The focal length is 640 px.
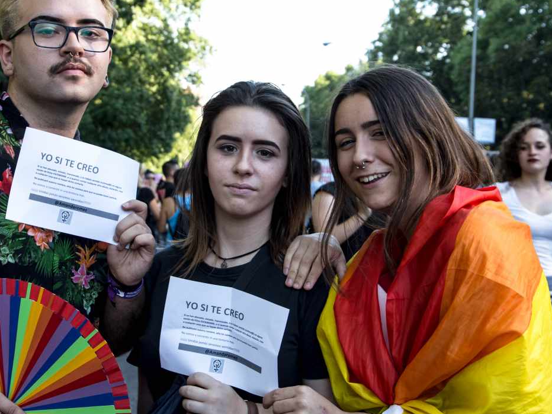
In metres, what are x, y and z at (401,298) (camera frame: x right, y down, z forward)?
(0.31, 0.23, 1.64)

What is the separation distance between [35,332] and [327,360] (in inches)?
30.5

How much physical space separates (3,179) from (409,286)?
1.14 metres

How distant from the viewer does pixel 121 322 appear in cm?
195

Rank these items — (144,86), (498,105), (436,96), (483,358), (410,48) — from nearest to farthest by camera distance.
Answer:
(483,358) < (436,96) < (144,86) < (498,105) < (410,48)

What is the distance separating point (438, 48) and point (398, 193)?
132 feet

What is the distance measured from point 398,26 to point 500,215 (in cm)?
4130

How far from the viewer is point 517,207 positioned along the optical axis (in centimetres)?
444

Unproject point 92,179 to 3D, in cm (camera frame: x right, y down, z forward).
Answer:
(-54, -8, 185)

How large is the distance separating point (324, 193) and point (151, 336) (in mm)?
2503

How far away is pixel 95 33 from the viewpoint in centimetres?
191

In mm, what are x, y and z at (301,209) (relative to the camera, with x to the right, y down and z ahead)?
(86, 8, 2201)

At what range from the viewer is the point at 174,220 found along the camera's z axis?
25.8 feet

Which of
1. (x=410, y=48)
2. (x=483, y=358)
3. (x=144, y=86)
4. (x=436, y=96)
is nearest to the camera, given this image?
(x=483, y=358)

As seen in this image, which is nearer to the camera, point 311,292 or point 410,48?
point 311,292

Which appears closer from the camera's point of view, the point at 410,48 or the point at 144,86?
the point at 144,86

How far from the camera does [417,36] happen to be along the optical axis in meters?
39.4

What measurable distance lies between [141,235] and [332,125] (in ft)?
2.23

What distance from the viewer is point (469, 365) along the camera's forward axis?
1.51m

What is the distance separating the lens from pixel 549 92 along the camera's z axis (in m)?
29.6

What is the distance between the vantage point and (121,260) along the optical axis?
1884 mm

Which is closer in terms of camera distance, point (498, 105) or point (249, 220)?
point (249, 220)

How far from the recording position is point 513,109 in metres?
31.1
